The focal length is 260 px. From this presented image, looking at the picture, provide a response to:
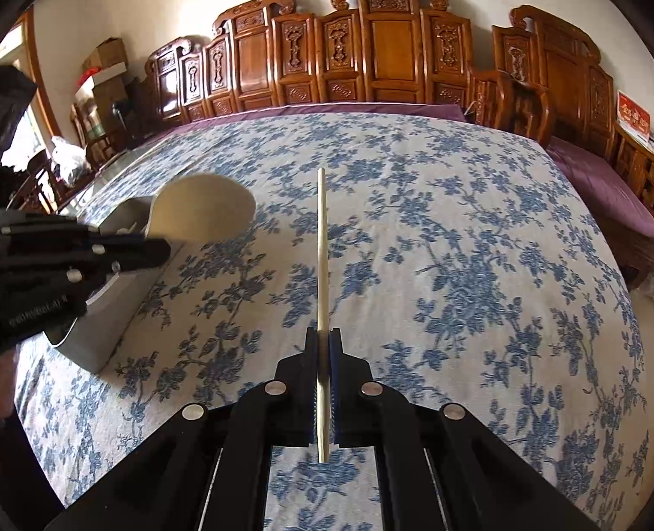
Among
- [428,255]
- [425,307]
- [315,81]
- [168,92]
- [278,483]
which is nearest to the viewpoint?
[278,483]

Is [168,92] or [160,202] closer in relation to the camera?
[160,202]

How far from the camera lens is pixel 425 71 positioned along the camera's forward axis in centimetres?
83.3

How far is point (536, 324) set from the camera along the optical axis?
0.15m

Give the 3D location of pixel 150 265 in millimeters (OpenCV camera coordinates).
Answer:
(-102, 0, 128)

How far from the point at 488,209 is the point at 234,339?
0.28 m

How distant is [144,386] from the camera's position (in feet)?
0.52

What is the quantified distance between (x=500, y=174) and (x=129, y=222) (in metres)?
0.52

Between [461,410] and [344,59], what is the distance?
4.227 ft

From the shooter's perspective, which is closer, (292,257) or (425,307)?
(425,307)

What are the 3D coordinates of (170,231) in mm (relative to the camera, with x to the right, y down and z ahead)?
(-88, -20, 129)

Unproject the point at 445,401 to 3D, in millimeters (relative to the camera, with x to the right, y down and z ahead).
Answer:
(73, 83, 135)

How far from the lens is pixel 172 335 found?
18.9 cm

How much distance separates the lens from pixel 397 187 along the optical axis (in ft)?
0.95

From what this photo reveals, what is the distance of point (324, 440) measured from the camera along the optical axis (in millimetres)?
100

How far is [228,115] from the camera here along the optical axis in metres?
1.21

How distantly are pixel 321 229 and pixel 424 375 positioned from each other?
0.379 feet

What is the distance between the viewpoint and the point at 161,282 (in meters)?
0.23

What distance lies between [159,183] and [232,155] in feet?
0.52

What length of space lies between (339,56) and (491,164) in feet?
3.29

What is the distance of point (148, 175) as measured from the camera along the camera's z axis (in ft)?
1.54

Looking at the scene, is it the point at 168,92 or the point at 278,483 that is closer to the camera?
the point at 278,483

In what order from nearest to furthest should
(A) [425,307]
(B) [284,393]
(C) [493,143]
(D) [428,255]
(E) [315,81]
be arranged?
(B) [284,393] < (A) [425,307] < (D) [428,255] < (C) [493,143] < (E) [315,81]
